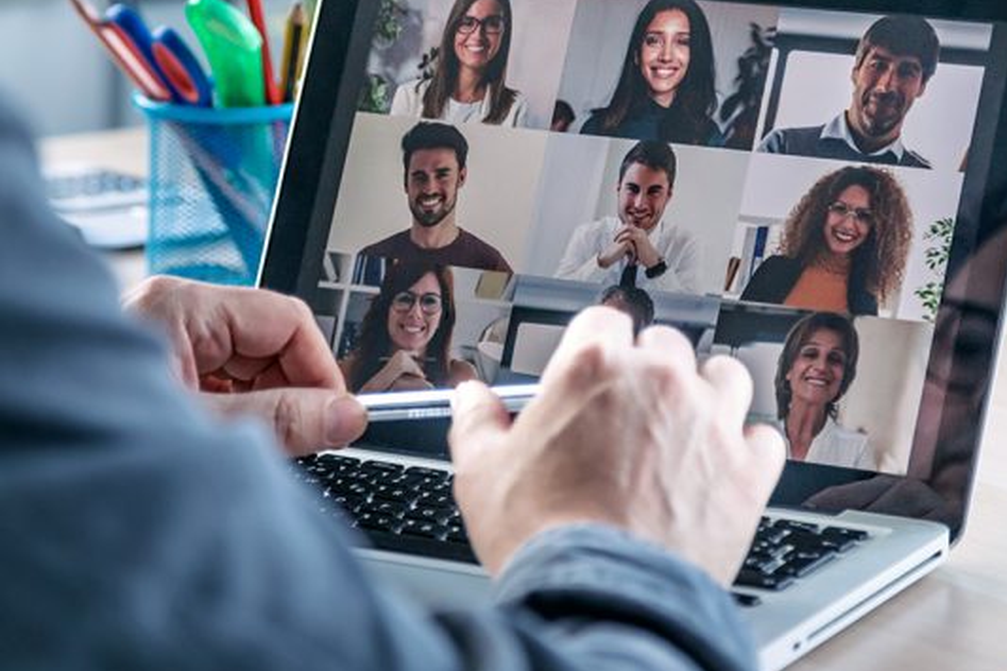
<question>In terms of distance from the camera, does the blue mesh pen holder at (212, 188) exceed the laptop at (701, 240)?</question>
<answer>Yes</answer>
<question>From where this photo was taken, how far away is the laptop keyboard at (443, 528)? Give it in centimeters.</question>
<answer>Around 125.9 cm</answer>
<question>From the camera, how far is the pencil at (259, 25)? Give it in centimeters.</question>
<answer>Around 158.9 cm</answer>
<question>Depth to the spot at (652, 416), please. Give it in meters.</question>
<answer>Around 1.087 m</answer>
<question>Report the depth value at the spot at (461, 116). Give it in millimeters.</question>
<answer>Around 1395 mm</answer>
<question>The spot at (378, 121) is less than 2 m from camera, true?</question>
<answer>Yes</answer>
